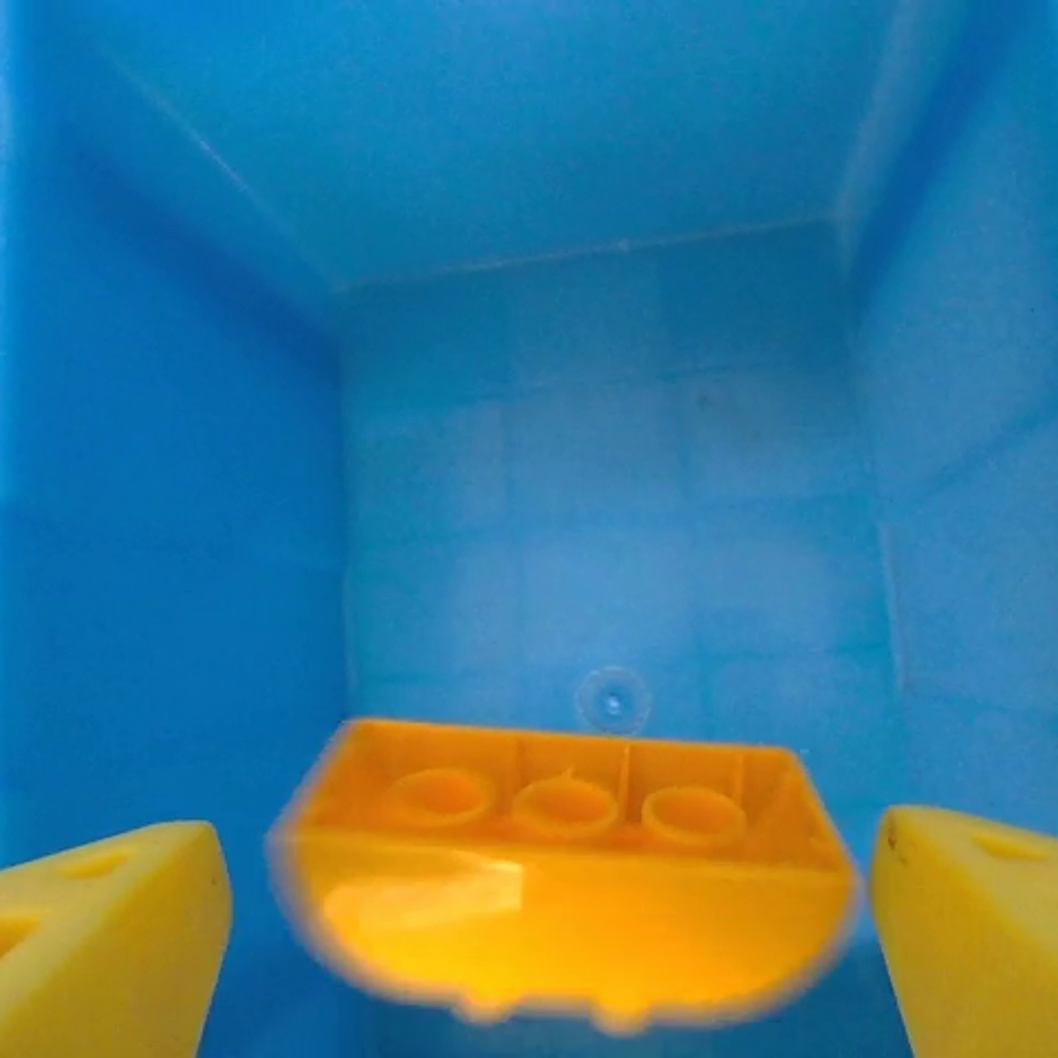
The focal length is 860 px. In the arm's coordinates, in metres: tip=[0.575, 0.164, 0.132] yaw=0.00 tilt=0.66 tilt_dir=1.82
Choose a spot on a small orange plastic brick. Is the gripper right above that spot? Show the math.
Small orange plastic brick: at (488, 871)
Spot straight below the gripper: (548, 855)
Offset right in the image ≈ -0.005 m
Offset up in the image ≈ -0.001 m
Image right, in the arm's axes = (cos(yaw), sin(yaw)) = (cos(0.00), sin(0.00)) = (1.000, 0.000)
Image up, in the arm's axes = (-sin(yaw), cos(yaw)) = (0.000, 1.000)
Move = offset right × image right + offset up × image up = -0.005 × (1.000, 0.000) + (-0.001) × (0.000, 1.000) = (-0.005, -0.001) m
Target = tip + move = (0.575, 0.164) + (-0.005, -0.001) = (0.570, 0.163) m
Length of the move = √((-0.005)² + (-0.001)²) = 0.005 m
Lined up (within 0.02 m)? 0.005 < 0.02, so yes
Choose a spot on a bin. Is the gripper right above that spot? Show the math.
Bin: at (671, 369)
Spot straight below the gripper: (548, 855)
Offset right in the image ≈ 0.013 m
Offset up in the image ≈ 0.093 m
Image right, in the arm's axes = (cos(yaw), sin(yaw)) = (cos(0.00), sin(0.00)) = (1.000, 0.000)
Image up, in the arm's axes = (-sin(yaw), cos(yaw)) = (0.000, 1.000)
Move = offset right × image right + offset up × image up = 0.013 × (1.000, 0.000) + 0.093 × (0.000, 1.000) = (0.013, 0.093) m
Target = tip + move = (0.575, 0.164) + (0.013, 0.093) = (0.588, 0.257) m
Length of the move = √(0.013² + 0.093²) = 0.094 m
Lined up (within 0.02 m)? 0.094 ≥ 0.02, so no
